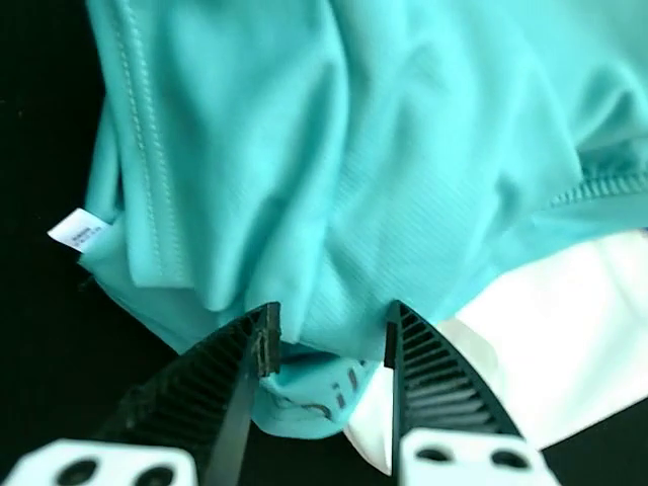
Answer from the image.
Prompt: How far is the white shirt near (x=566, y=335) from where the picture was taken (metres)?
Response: Depth: 0.183 m.

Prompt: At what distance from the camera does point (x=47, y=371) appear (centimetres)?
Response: Somewhere near 21.2 cm.

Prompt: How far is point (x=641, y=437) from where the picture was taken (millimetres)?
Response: 185 mm from the camera.

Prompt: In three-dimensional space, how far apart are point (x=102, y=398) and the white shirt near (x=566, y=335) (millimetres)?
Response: Roughly 201 mm.

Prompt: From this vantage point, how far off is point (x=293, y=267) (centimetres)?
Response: I'd estimate 13.0 cm.

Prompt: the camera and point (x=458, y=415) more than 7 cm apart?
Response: yes

